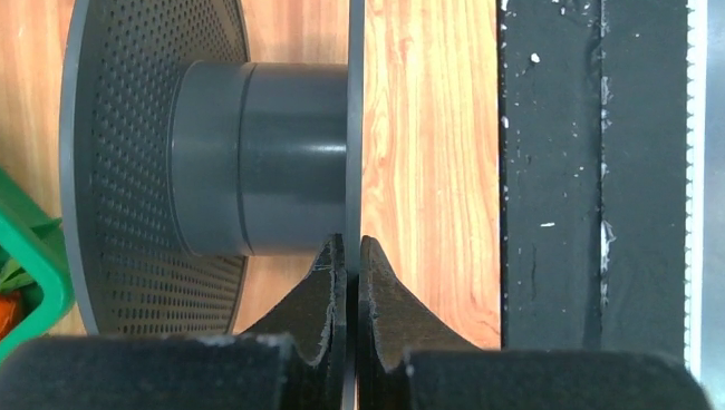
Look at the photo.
Range to the spot at [25, 236]? Tell me briefly.
I'd estimate 24.4 cm.
How far from the camera would you say the spot at [377, 290] is? Tell me briefly.
About 10.0 cm from the camera.
What is the depth value of the spot at [109, 299]? Tell me briefly.
Around 13.7 cm.
I need to know if the spot at [21, 365] is closer than 6 cm to the camera. Return a boolean.
True
The spot at [21, 365] from the spot at [511, 91], distance? Tell me briefly.
Around 30.6 cm, point to point.
So how far away from us is the spot at [511, 91] in this picture? Tell me briefly.
Roughly 30.3 cm from the viewpoint.
